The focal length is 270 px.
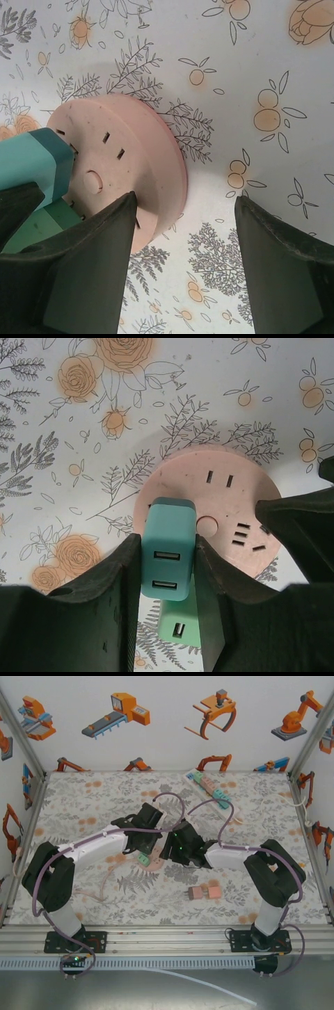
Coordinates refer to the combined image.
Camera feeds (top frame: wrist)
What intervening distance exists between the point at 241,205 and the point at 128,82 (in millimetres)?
100

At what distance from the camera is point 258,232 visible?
3.86 inches

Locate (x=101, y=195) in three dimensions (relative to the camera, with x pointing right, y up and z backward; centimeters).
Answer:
(-4.0, -1.8, -17.1)

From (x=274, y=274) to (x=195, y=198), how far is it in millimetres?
88

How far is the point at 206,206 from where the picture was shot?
0.163m

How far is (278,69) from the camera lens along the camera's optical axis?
0.117 meters

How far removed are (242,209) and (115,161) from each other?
73 mm

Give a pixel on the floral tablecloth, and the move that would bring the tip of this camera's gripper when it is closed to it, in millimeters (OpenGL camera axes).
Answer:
(298, 104), offset (48, 46, 32)

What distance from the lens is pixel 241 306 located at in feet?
0.559

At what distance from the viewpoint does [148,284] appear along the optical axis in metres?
0.219

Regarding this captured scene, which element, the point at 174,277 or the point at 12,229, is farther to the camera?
the point at 174,277

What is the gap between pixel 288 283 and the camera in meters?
0.068

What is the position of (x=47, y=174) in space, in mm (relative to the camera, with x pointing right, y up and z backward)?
(-62, -4, -148)

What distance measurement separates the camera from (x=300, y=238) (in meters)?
0.083

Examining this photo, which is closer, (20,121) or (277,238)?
(277,238)

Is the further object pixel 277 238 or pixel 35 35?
pixel 35 35

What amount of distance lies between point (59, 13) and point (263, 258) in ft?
0.634

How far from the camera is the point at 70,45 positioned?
0.620ft
